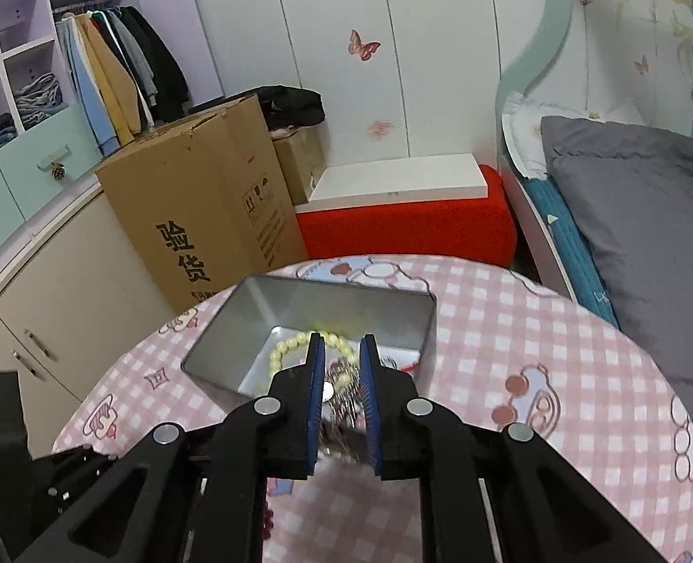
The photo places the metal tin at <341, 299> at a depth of 22.6 cm.
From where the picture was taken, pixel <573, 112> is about 95.0 cm away.
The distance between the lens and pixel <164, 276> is 97.6 cm.
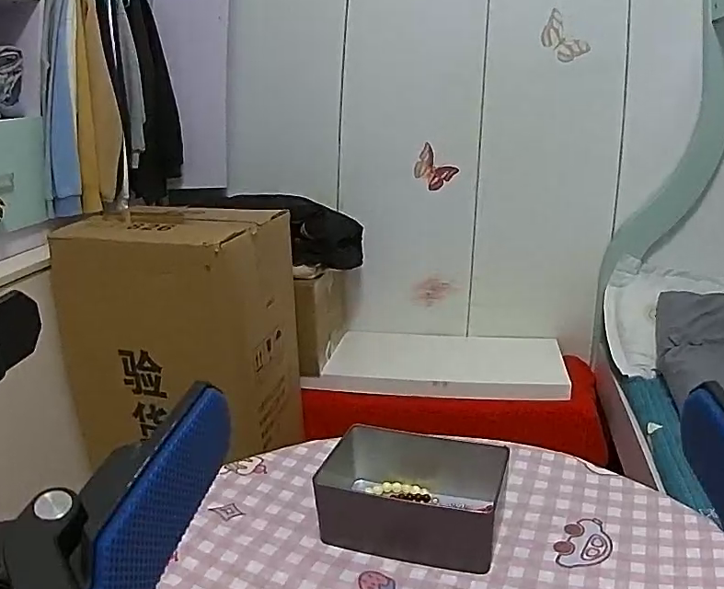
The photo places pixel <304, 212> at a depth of 136.9 cm.
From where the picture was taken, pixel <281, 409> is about 122.6 cm away.
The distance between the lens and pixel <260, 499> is 50.4 cm.
